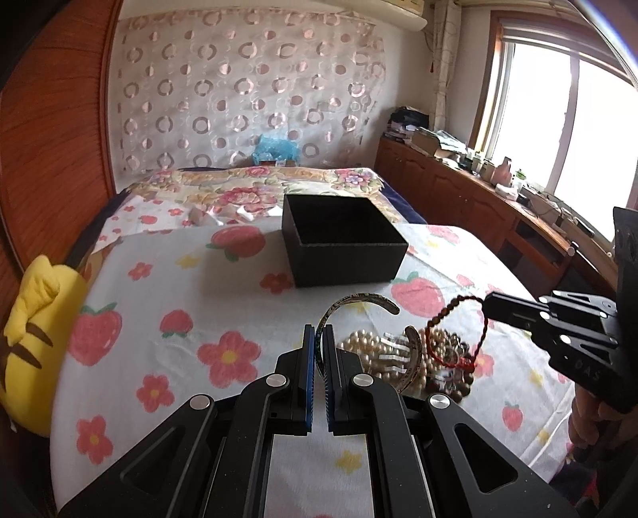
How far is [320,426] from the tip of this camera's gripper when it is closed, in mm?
87

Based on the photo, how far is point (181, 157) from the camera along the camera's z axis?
1.656m

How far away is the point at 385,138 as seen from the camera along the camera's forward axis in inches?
79.22

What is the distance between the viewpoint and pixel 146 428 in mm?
124

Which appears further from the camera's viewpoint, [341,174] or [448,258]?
[341,174]

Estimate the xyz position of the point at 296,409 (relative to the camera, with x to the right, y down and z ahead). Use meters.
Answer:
(-0.007, 0.044, 0.069)

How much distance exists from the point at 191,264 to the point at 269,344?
0.486ft

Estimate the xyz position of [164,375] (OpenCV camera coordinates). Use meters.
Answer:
(-0.130, 0.088, 0.164)

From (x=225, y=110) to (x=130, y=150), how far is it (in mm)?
872

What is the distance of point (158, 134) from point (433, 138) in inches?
84.51

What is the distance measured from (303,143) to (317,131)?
0.161m

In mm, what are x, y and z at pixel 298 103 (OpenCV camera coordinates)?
(-168, -1398, 1694)

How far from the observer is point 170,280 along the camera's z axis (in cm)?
24.7

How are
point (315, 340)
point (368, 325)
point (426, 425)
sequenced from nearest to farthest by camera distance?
point (426, 425)
point (315, 340)
point (368, 325)

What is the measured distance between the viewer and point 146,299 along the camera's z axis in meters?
0.219

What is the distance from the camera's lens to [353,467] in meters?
0.134

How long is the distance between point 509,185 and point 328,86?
1602 millimetres

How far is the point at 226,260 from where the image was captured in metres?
0.289

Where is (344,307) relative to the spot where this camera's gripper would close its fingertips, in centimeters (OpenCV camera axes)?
(2.7, 0.4, 12.8)

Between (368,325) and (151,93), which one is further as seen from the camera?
(151,93)

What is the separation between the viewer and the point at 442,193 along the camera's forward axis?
152.1 centimetres

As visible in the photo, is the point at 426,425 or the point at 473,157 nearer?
the point at 426,425

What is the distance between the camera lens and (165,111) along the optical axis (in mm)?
1346

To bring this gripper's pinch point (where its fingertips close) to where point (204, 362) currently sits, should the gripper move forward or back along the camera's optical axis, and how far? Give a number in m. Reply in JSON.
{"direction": "forward", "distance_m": 0.053}

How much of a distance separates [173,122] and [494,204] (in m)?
2.348

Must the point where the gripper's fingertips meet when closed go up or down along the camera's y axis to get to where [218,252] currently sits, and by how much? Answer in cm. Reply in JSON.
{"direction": "up", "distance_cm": 5.8}

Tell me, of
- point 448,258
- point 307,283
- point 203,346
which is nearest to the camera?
point 203,346
